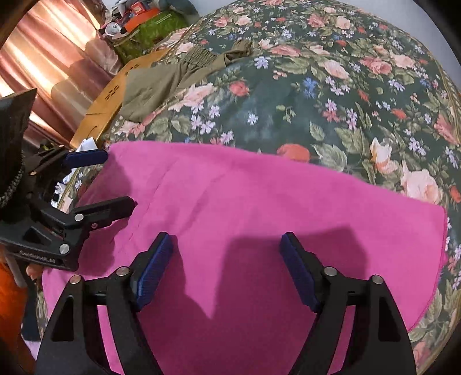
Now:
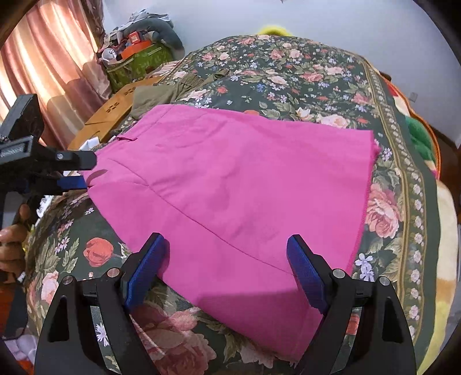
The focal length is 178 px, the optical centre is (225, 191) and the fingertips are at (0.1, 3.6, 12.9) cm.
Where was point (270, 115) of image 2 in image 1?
[329, 161]
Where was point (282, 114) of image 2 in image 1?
[351, 162]
